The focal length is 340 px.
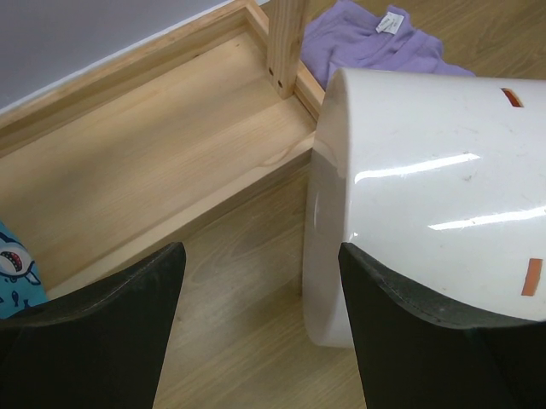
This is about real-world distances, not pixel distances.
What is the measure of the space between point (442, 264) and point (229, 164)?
1.026 feet

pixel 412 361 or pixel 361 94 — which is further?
pixel 361 94

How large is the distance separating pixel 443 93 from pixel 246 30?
368 millimetres

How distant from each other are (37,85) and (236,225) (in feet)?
1.09

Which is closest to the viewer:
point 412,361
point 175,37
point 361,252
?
point 412,361

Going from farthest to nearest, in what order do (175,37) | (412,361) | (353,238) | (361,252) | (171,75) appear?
(171,75), (175,37), (353,238), (361,252), (412,361)

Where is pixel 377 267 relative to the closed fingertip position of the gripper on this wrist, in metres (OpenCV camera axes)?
(0.040, 0.001, -0.038)

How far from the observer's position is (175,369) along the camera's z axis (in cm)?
38.6

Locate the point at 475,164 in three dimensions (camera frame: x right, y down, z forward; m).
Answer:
(0.115, -0.025, 0.189)

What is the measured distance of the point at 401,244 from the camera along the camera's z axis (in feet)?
0.61

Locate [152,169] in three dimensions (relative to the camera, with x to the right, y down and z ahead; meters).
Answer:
(-0.162, -0.052, 0.438)

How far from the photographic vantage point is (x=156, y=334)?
116mm

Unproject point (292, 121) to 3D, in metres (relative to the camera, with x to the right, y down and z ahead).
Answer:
(0.023, -0.121, 0.462)

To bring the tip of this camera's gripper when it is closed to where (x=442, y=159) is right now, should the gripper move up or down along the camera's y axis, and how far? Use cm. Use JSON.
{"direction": "up", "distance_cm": 4.7}

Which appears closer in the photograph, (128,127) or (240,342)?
(240,342)

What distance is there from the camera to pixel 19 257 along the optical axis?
1.092 ft

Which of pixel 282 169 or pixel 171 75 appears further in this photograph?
pixel 171 75

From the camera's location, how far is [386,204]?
0.609 feet

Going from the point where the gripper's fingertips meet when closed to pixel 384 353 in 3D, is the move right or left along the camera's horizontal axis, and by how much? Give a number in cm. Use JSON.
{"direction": "right", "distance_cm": 3.6}

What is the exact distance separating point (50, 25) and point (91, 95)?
8.7 cm

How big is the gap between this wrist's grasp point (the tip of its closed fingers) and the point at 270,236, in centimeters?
27.9

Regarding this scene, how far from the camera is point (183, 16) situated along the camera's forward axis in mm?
497

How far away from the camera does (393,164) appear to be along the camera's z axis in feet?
0.62

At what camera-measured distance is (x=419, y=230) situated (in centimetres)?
18.6

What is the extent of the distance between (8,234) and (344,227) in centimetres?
34.9

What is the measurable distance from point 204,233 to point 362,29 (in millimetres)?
365

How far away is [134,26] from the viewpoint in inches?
18.25
